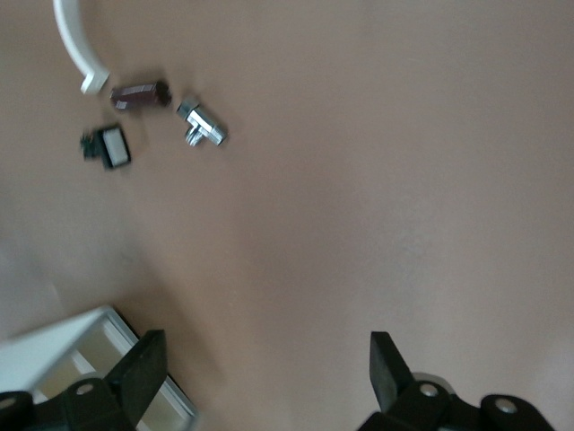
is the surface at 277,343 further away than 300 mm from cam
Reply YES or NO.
YES
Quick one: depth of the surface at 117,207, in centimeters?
I'd estimate 48.8 cm.
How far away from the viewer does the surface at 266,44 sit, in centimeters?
34.8 cm or so.
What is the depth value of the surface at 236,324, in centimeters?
Depth: 52.8 cm.
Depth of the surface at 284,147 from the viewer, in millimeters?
Roughly 390 mm.
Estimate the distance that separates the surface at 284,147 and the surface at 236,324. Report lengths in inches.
They're about 11.3 in apart.
